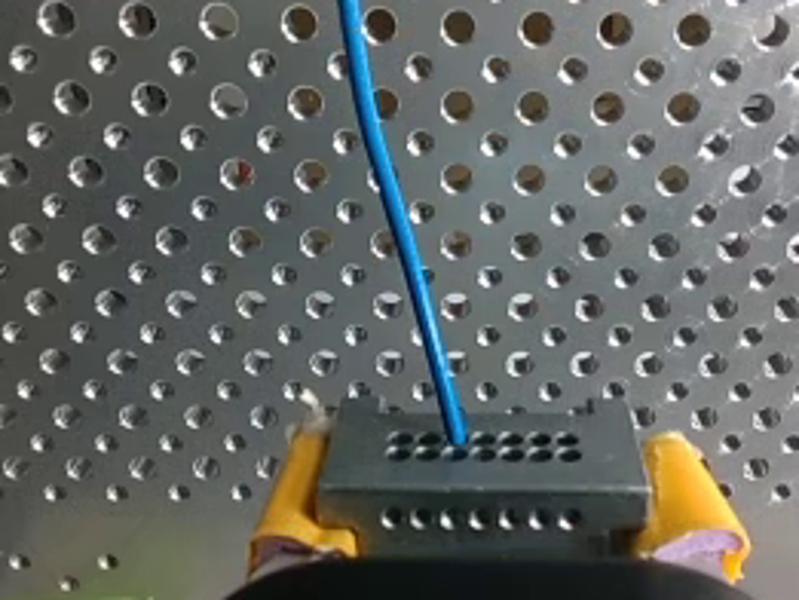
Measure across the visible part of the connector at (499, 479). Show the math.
Actual size ≈ 4.0 cm
Edge pixels: (319, 479), (644, 479)
Apparent size = 644 - 319 = 325 px
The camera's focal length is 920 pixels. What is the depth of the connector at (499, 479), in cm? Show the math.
Distance = focal length × actual size / apparent size = 920 × 4.0 / 325 = 11.3 cm
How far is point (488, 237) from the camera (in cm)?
26.3
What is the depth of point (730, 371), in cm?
28.9
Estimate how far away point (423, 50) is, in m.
0.238
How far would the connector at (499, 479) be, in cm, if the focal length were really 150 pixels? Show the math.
Distance = focal length × actual size / apparent size = 150 × 4.0 / 325 = 1.8 cm
